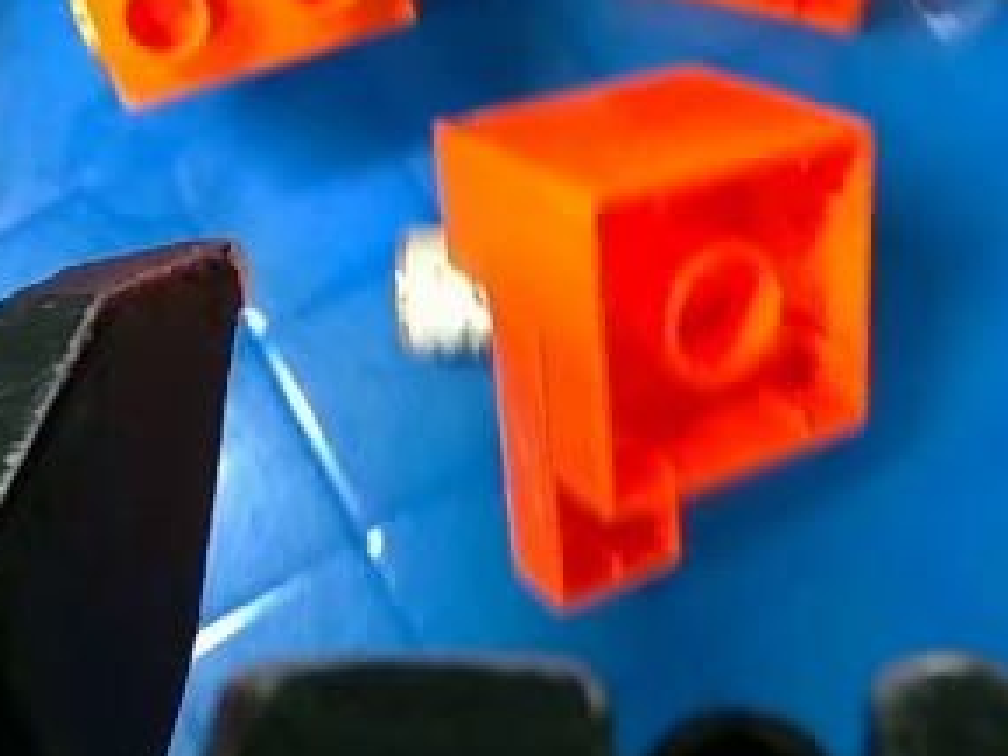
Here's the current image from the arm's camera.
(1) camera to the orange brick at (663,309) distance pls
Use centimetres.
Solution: 11.9 cm
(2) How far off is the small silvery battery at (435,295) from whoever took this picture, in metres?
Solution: 0.138 m
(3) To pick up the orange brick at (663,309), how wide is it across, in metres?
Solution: 0.035 m
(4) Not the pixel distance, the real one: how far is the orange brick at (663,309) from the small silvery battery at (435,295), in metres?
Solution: 0.028 m
